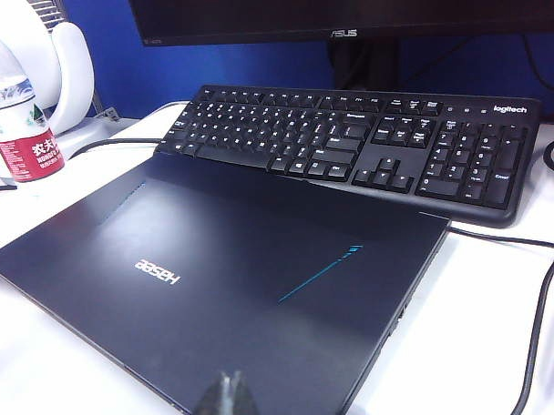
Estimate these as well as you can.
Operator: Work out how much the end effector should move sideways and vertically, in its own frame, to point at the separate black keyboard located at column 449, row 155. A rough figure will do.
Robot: Move 18 cm to the right and 8 cm down.
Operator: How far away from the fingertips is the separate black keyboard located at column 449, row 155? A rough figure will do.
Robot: I'd put it at 37 cm.
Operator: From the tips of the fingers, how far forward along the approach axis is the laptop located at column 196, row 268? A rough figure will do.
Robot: Roughly 20 cm ahead of the tips.
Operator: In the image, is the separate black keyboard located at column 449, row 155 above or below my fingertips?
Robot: In the image, the separate black keyboard located at column 449, row 155 is above the fingertips.
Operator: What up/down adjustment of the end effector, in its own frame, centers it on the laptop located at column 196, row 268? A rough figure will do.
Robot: In gripper coordinates, the vertical correction needed to align with the laptop located at column 196, row 268 is 13 cm down.
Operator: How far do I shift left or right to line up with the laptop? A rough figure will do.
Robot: About 5 cm to the left, I think.
